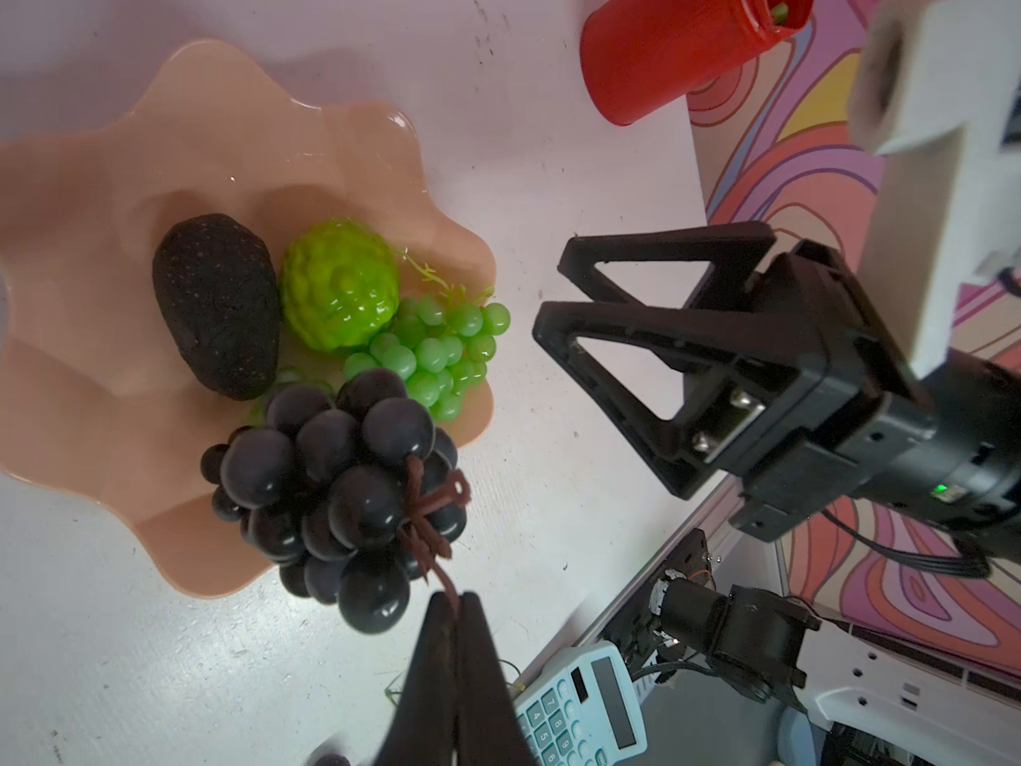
Locate the dark rough avocado and estimate the distance from the camera (cm). -> column 219, row 305, 20.3 centimeters
How far from the camera would you say the peach-pink glossy scalloped bowl at column 53, row 219 is? -> 17.7 centimeters
Teleop here, how wide is the bumpy lime-green ball so I can set the jaws? -> 6.3 centimeters
